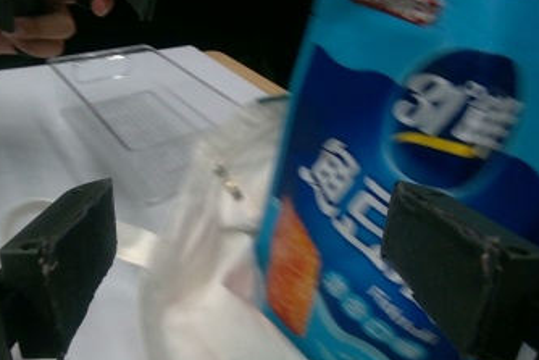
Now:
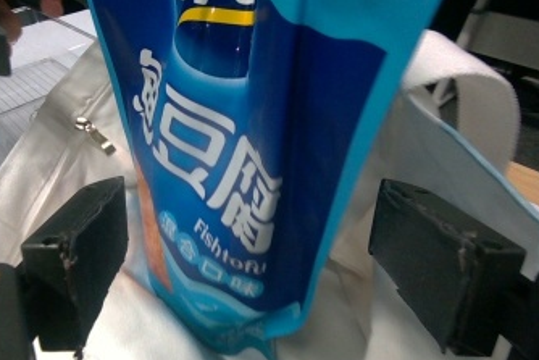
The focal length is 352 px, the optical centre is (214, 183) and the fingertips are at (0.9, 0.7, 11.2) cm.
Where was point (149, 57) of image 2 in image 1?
[336, 145]
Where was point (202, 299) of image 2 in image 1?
[348, 350]
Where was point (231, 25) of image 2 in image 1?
[453, 155]
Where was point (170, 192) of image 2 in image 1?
[346, 259]
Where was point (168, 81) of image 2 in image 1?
[369, 175]
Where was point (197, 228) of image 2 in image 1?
[370, 292]
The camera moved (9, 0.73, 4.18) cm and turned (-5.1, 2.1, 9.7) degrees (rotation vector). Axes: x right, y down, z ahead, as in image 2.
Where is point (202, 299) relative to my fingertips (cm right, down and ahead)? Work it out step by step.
In image 1: (348, 350)
Lens distortion: small
Without the rotation = (348, 350) rotated by (5.1, -2.1, -9.7) degrees = (352, 289)
Parallax in x = 352 - 202 = 150 px
Pixels from centre = 352 - 214 = 138 px
Depth = (focal length · move right - pixels from centre · move ahead) / parallax = (352 · 9 - 138 · 4.18) / 150 = (3168 - 576.84) / 150 = 2591.16 / 150 = 17.3 cm
Right of the camera = (x - centre x) · depth / focal length = (202 - 214) · 17.3 / 352 = -0.6 cm
Down from the camera = (y - centre y) · depth / focal length = (299 - 183) · 17.3 / 352 = 5.7 cm
From the fingertips = (right, down, depth) - fingertips = (-0.6, 5.7, 17.3) - (0.9, 0.7, 11.2) = (-1.5, 5.0, 6.1) cm
Between the fingers? no
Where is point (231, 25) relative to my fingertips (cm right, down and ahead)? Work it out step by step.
In image 1: (453, 155)
Lens distortion: small
Without the rotation = (453, 155) rotated by (5.1, -2.1, -9.7) degrees = (428, 86)
Parallax in x = 428 - 231 = 197 px
Pixels from centre = 428 - 214 = 214 px
Depth = (focal length · move right - pixels from centre · move ahead) / parallax = (352 · 9 - 214 · 4.18) / 197 = (3168 - 894.52) / 197 = 2273.48 / 197 = 11.5 cm
Right of the camera = (x - centre x) · depth / focal length = (231 - 214) · 11.5 / 352 = 0.6 cm
Down from the camera = (y - centre y) · depth / focal length = (25 - 183) · 11.5 / 352 = -5.2 cm
From the fingertips = (right, down, depth) - fingertips = (0.6, -5.2, 11.5) - (0.9, 0.7, 11.2) = (-0.3, -5.9, 0.3) cm
Between the fingers? no
